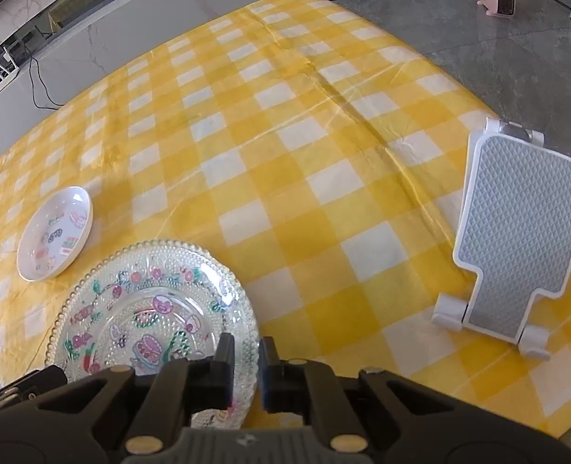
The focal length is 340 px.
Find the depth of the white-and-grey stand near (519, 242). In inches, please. 5.4
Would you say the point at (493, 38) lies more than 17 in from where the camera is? Yes.
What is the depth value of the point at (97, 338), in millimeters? 183
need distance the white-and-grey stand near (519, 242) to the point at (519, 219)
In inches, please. 0.4
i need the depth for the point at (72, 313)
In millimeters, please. 196
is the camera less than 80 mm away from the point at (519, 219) No.
